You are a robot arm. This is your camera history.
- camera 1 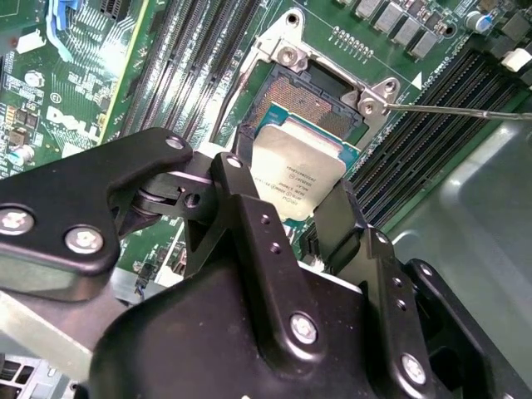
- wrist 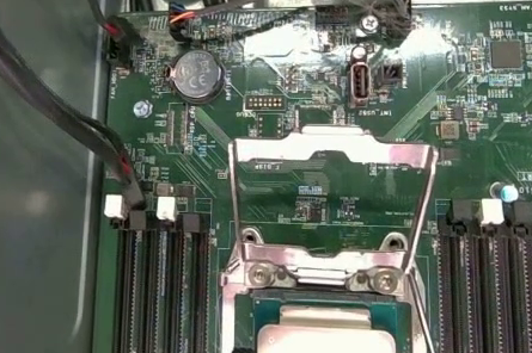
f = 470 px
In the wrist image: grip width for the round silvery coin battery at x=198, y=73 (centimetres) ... 2.2
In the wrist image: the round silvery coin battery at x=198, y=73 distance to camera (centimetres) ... 19.5
